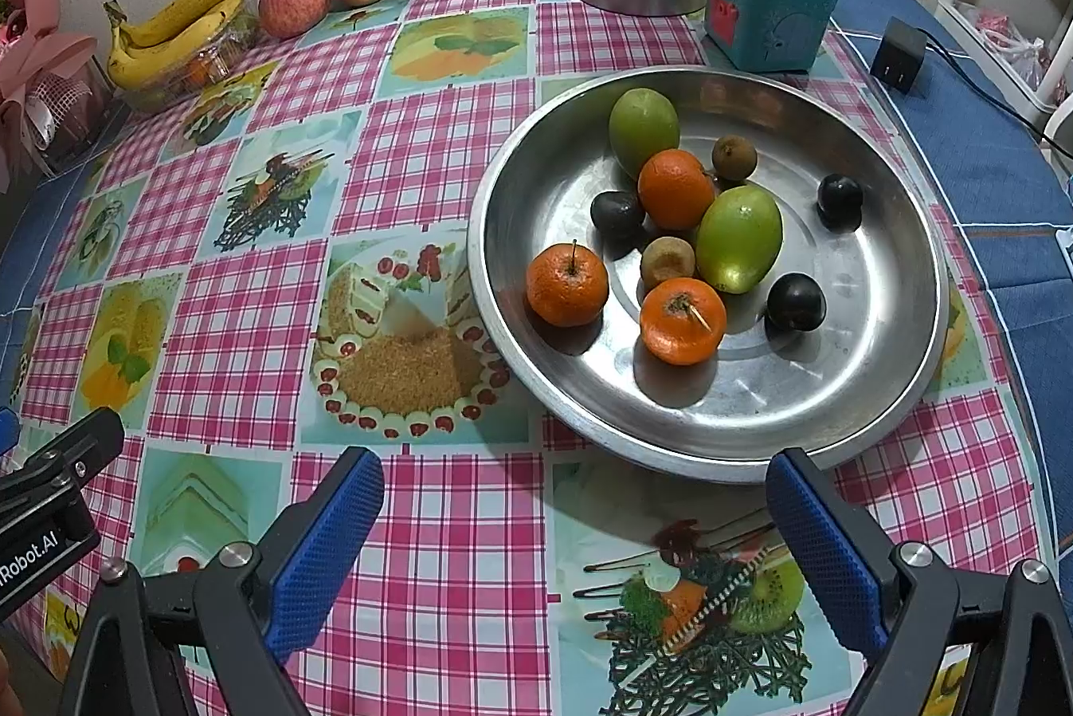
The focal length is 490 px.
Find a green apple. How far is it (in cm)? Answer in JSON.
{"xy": [739, 234], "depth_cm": 20.2}
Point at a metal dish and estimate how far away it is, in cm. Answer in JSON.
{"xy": [828, 392], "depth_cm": 19.9}
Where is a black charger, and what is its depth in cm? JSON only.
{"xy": [902, 46], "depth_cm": 27.2}
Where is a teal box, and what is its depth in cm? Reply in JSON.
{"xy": [770, 7], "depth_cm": 25.1}
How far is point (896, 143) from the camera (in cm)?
27.2
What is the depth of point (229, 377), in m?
0.22
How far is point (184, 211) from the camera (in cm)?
28.8
